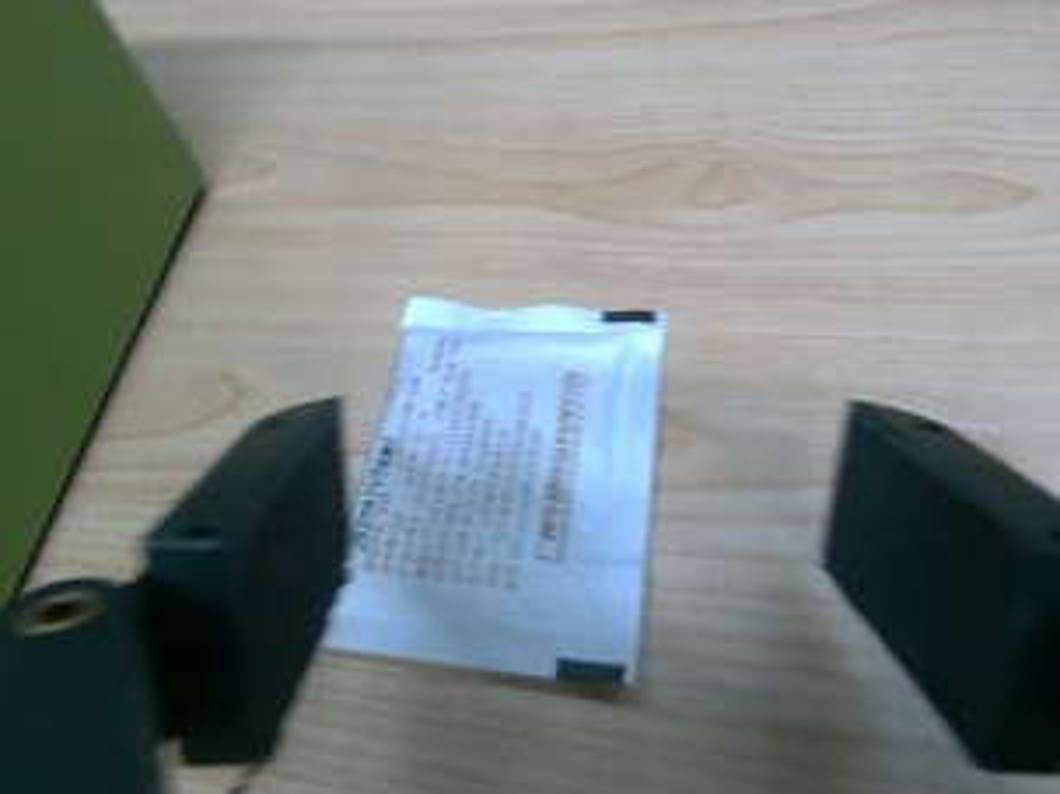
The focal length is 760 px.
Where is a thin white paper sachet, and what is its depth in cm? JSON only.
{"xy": [502, 515], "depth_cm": 12.4}
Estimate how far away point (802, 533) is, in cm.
11.8
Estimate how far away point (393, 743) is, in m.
0.111
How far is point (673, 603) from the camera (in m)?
0.115
